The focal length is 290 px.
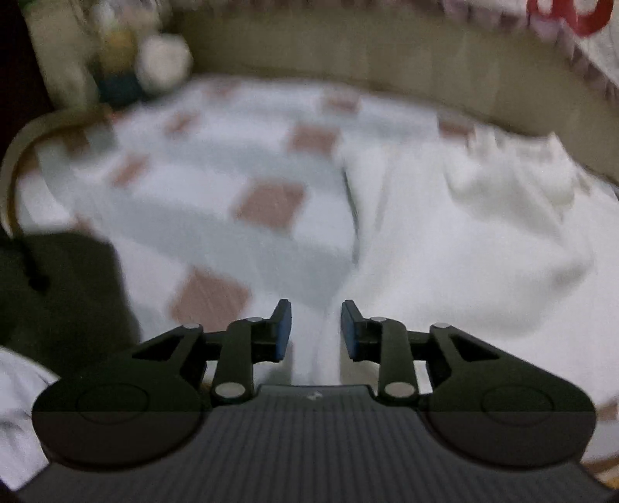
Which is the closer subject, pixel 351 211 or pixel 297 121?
pixel 351 211

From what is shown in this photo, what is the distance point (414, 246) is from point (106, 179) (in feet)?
1.408

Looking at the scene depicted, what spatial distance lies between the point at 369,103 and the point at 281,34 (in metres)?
0.247

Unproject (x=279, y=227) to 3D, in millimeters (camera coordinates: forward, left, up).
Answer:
(292, 34, 13)

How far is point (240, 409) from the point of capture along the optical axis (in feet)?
0.180

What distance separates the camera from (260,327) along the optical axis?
0.344 ft

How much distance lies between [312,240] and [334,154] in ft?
0.467

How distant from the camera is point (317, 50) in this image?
492mm

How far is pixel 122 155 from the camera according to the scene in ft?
1.280

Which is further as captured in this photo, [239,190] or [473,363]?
[239,190]

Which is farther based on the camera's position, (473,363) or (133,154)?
(133,154)

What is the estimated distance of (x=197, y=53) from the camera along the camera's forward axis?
1.870ft

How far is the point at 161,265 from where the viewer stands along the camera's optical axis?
0.263m

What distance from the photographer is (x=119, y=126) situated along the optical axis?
0.457m

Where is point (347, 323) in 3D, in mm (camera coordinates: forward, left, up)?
(123, -15, -36)

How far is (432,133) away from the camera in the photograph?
1.343ft

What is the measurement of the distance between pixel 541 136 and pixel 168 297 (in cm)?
67.1

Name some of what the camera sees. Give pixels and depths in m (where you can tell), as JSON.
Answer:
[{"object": "checked rug", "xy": [231, 231], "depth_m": 0.290}, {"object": "plush rabbit", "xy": [147, 65], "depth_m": 0.430}, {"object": "dark garment", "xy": [58, 293]}, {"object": "white fleecy garment", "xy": [483, 247]}]
